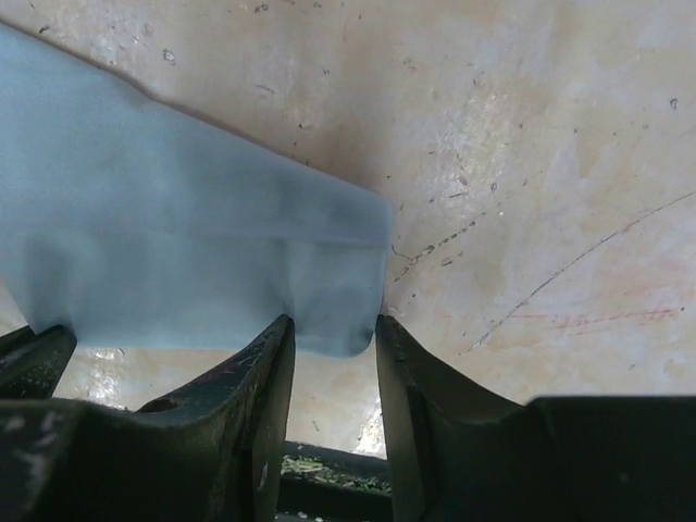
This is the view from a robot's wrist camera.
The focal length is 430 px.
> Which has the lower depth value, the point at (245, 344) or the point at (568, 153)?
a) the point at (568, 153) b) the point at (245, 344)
a)
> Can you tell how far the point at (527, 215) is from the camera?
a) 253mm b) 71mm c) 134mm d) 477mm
c)
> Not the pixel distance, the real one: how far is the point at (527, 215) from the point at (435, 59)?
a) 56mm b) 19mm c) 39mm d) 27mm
a)
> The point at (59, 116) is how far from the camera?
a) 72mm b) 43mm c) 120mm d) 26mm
c)
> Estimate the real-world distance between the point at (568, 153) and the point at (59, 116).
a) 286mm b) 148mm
b)
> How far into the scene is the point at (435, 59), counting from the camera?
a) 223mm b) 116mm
b)
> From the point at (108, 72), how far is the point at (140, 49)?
12mm.
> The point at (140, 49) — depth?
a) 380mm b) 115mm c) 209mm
b)
